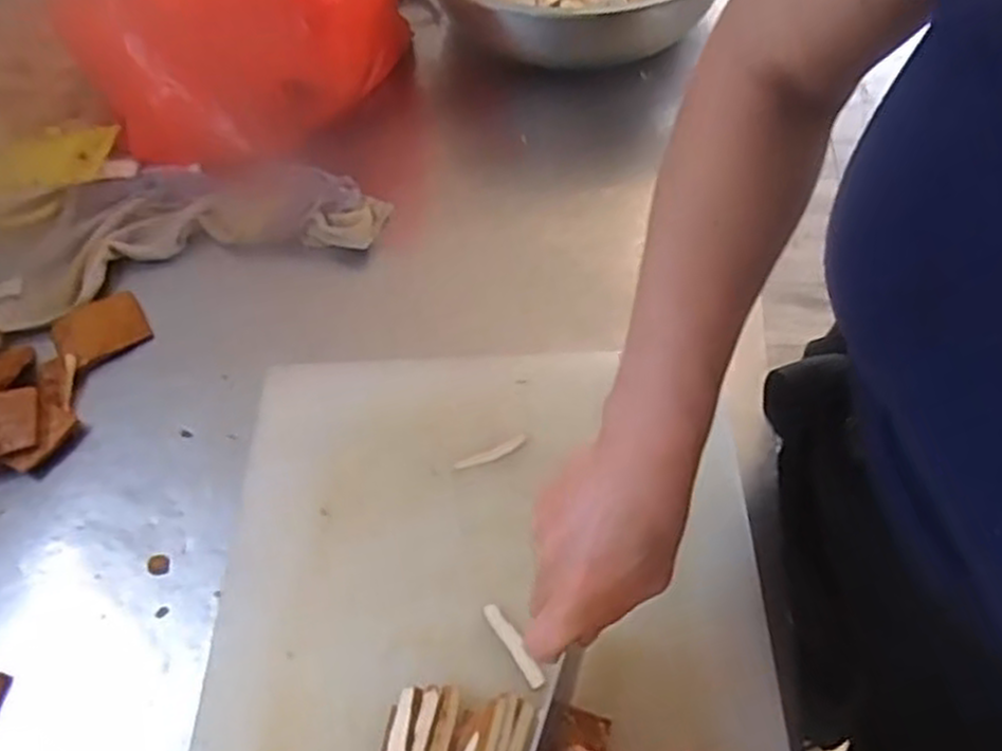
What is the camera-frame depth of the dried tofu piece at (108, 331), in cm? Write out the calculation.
Opposite edges: (55, 352), (143, 309)
True size across the line of sight ≈ 8.0 cm
Size in pixels = √((143 − 55)² + (352 − 309)²) = 98 px
Focal length ≈ 830 px
Depth = focal length × true size / size in pixels = 830 × 8.0 / 98 = 67.8 cm
